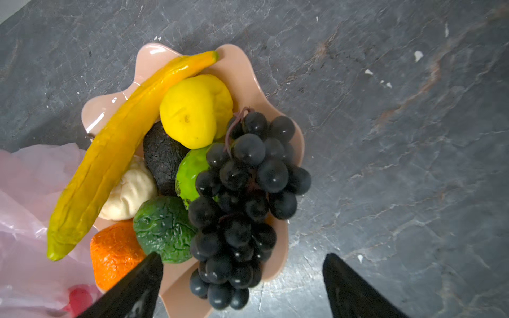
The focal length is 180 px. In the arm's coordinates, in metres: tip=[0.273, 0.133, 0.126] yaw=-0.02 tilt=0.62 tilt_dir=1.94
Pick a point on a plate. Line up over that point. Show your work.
Plate: pixel (96, 115)
Going straight down, the gripper lands at: (252, 242)
Offset right in the image: about -0.187 m
Offset up in the image: about 0.109 m
Image right, in the arm's axes = (cos(yaw), sin(yaw)) = (cos(-0.02), sin(-0.02)) = (1.000, -0.020)
Image up, in the arm's axes = (-sin(yaw), cos(yaw)) = (0.020, 1.000)
Move = offset right * image right + offset up * image up = -0.187 * (1.000, -0.020) + 0.109 * (0.020, 1.000) = (-0.185, 0.113) m
New position = tip + move = (0.273, 0.133) + (-0.185, 0.113) = (0.088, 0.246) m
Distance to move = sqrt((-0.185)^2 + 0.113^2) = 0.217 m
Lined up before the move (within 0.02 m)? 0.217 >= 0.02, so no
